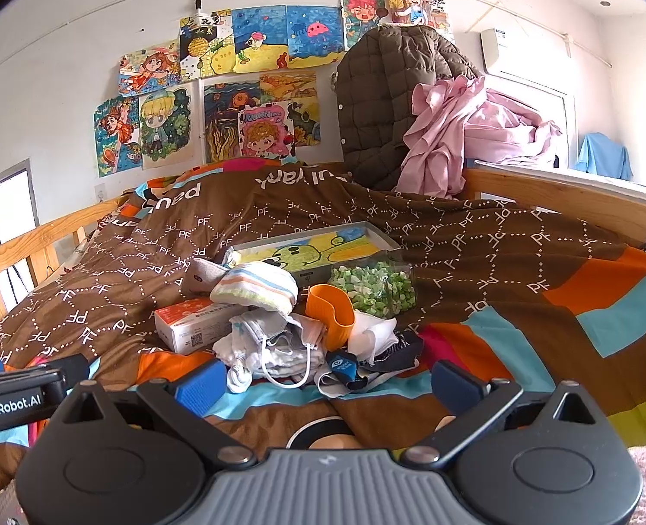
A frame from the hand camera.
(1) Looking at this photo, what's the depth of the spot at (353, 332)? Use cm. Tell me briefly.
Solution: The estimated depth of the spot at (353, 332) from the camera is 37.3 cm.
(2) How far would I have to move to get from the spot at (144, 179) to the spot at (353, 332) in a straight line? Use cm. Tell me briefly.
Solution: Taking depth into account, the spot at (144, 179) and the spot at (353, 332) are 136.5 cm apart.
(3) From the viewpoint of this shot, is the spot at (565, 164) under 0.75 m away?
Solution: no
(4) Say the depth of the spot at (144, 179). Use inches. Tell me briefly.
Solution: Along the camera's viewing axis, the spot at (144, 179) is 51.4 in out.
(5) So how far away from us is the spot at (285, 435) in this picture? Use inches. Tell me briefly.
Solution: Measured from the camera, the spot at (285, 435) is 10.2 in away.
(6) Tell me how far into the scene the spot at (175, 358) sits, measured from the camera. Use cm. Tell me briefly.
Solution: The distance between the lens and the spot at (175, 358) is 36.3 cm.
